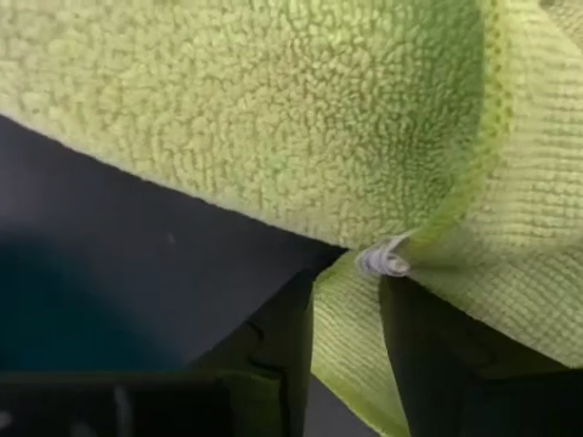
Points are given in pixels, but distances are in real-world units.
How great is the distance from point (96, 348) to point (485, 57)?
0.506ft

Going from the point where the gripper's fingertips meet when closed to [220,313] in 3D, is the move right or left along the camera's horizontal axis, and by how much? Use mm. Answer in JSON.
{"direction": "left", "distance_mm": 39}

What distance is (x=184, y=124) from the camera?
0.294ft

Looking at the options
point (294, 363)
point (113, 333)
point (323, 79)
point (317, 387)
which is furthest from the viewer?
point (113, 333)

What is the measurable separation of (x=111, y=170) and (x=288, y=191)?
6.9 cm

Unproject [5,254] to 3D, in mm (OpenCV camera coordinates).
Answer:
(-109, 14, 154)

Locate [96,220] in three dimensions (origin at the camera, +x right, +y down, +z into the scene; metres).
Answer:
(-0.066, 0.001, 0.136)

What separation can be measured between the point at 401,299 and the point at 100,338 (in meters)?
0.115

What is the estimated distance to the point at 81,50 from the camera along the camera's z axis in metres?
0.084

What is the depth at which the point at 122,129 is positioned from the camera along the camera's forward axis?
8.9 cm

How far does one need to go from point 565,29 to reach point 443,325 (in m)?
0.069

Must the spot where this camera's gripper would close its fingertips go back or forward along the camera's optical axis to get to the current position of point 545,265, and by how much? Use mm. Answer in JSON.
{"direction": "back", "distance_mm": 21}

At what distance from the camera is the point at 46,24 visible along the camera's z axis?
0.082 m

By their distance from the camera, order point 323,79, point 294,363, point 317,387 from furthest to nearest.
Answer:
point 317,387 > point 323,79 > point 294,363

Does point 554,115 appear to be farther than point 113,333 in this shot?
No

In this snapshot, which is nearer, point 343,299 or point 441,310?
point 441,310

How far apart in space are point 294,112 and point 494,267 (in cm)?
6.0

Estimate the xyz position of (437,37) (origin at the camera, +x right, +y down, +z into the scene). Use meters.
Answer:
(0.031, -0.038, 0.080)

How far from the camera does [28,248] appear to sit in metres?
0.149

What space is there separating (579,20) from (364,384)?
10.2 centimetres

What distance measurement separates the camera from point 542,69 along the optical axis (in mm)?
75

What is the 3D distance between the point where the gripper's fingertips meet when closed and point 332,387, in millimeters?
29

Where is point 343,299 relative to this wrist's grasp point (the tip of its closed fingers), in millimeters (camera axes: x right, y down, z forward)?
(-2, 2, -2)

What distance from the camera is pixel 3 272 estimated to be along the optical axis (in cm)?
15.7

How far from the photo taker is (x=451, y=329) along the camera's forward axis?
69 millimetres

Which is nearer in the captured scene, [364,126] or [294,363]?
[294,363]

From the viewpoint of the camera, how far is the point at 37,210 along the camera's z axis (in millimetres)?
145
